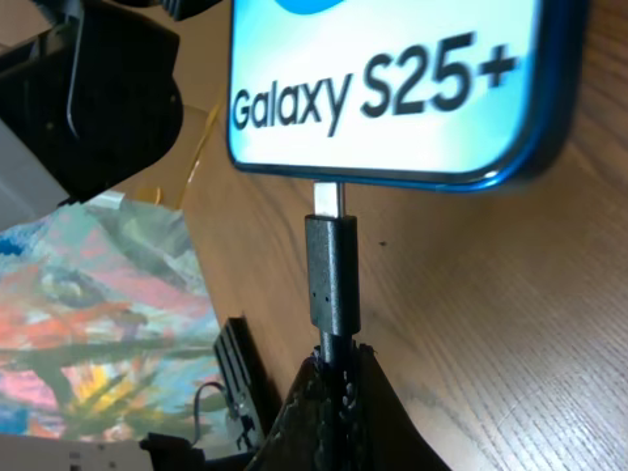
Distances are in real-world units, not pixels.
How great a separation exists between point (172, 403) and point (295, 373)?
95.6 centimetres

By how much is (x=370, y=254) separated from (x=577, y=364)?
0.639 feet

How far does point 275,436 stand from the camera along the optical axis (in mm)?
65

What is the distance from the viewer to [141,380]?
1.16 meters

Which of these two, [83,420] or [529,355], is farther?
[83,420]

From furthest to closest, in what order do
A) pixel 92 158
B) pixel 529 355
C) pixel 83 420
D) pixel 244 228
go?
pixel 83 420
pixel 244 228
pixel 529 355
pixel 92 158

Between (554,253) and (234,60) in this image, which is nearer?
(234,60)

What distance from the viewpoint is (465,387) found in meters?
0.30

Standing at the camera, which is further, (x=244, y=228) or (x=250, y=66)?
(x=244, y=228)

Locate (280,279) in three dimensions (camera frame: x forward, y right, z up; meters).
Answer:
(0.518, -0.040, -0.053)

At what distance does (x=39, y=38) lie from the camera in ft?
0.56

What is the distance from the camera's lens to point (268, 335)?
0.52 m

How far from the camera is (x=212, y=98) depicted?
74.4 cm

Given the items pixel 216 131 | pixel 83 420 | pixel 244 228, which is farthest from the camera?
pixel 83 420

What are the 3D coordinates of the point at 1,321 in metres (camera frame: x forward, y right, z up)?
(0.868, -0.628, -0.173)

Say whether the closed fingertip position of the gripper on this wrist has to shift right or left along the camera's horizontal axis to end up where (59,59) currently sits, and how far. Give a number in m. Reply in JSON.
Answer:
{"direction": "left", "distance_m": 0.097}

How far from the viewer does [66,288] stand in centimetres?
88.2

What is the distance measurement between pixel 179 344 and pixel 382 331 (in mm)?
875

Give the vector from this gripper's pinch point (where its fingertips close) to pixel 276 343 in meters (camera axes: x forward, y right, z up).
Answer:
(0.410, -0.047, -0.093)

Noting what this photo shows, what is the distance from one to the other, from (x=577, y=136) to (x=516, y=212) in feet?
0.20

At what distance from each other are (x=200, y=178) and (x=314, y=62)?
29.04 inches

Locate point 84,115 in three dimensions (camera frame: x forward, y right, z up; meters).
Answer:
(0.165, -0.088, 0.046)

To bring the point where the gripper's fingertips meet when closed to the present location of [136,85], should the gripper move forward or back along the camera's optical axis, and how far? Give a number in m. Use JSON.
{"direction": "forward", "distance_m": 0.076}

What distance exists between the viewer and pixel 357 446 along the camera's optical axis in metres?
0.06

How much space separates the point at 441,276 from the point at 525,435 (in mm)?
122

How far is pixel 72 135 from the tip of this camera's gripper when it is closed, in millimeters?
142

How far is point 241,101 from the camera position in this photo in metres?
0.09
